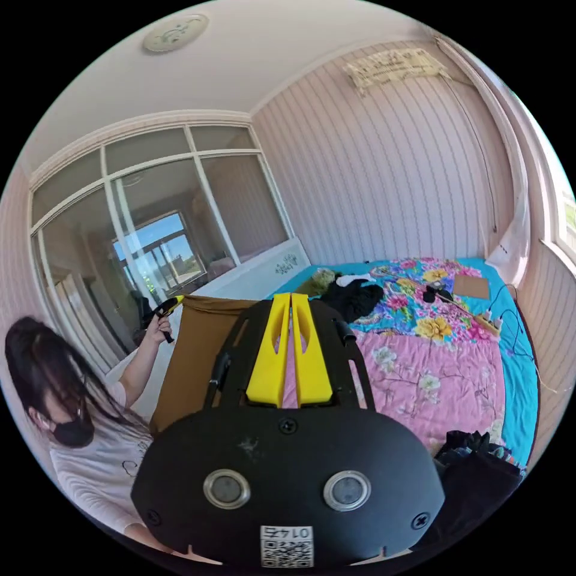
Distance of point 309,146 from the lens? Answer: Roughly 1.4m
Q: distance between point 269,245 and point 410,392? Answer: Roughly 1.9m
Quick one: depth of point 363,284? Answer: Roughly 1.3m
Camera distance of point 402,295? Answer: Roughly 1.0m
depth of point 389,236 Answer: Roughly 1.5m
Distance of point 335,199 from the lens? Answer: Roughly 1.6m
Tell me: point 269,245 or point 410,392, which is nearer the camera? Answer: Point 410,392
